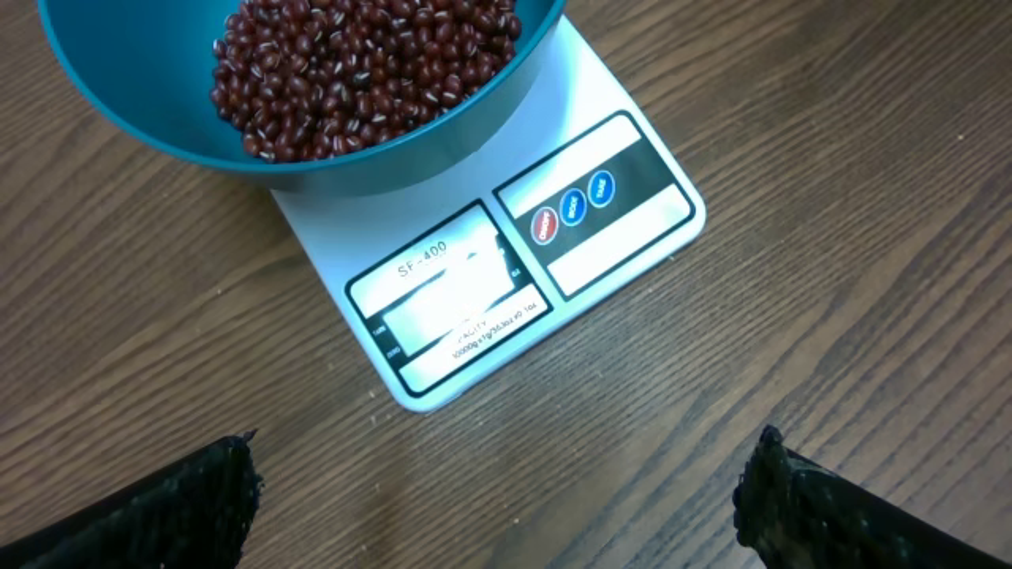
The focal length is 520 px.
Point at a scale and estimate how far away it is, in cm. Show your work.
Pixel: (465, 261)
Edges: (341, 310), (645, 119)
Size in the image = √((645 − 341)² + (310 − 119)²) = 359 px
Real size ≈ 15.1 cm
Depth = focal length × real size ÷ size in the image = 520 × 15.1 ÷ 359 = 21.9 cm
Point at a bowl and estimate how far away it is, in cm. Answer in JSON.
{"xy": [132, 46], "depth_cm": 17.4}
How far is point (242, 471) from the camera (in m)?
0.092
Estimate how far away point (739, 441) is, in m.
0.209
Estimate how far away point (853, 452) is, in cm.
20.5
